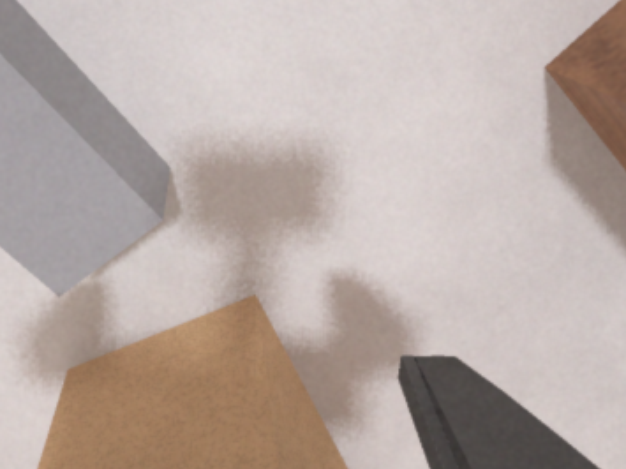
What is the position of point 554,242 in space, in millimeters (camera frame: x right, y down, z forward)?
(83, 2, 208)

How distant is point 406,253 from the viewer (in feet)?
0.656

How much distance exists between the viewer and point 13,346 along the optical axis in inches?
7.57

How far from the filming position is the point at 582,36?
0.171 m

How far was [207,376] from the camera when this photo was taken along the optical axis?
17.2 centimetres

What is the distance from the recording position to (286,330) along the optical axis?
0.683 ft

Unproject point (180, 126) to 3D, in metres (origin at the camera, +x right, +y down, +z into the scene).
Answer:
(-0.039, -0.032, 0.164)

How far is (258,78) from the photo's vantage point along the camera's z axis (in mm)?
161

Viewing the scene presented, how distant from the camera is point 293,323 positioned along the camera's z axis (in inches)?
8.15

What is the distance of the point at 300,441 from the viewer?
174 mm

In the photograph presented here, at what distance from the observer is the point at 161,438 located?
0.158 meters

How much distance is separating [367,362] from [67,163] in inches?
5.42

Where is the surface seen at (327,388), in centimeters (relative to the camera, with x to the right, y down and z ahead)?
(0.5, 5.9, 22.5)
